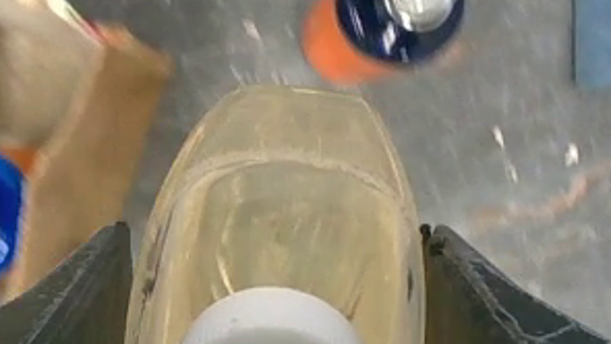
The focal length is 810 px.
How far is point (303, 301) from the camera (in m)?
0.110
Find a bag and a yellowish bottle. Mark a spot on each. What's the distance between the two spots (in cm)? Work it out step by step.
Bag: pixel (46, 50), depth ≈ 46.0 cm
Yellowish bottle: pixel (276, 316), depth ≈ 10.6 cm
Gap across the image ≈ 15.9 cm
Depth gap = 46.0 − 10.6 = 35.4 cm
Straight-line distance = √(gap across the image² + depth gap²) = √(15.9² + 35.4²) = 38.8 cm
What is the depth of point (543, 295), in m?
0.495
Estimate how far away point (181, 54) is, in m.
0.469
